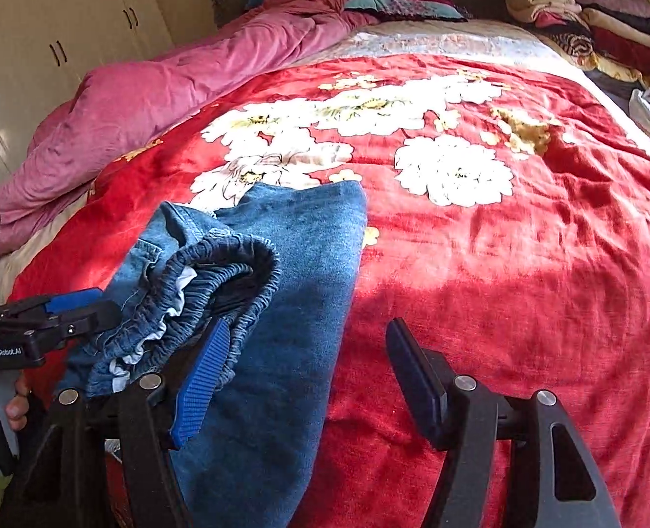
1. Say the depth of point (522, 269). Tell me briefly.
The depth is 163 millimetres.
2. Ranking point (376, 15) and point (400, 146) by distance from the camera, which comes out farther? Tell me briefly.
Point (376, 15) lies farther out.
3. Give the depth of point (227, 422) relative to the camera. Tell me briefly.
Roughly 136 millimetres from the viewpoint.
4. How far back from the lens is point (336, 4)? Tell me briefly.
Its depth is about 1006 millimetres.
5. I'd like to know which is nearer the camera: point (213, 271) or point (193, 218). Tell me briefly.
point (213, 271)
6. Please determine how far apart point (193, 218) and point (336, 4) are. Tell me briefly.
Just about 1429 millimetres.
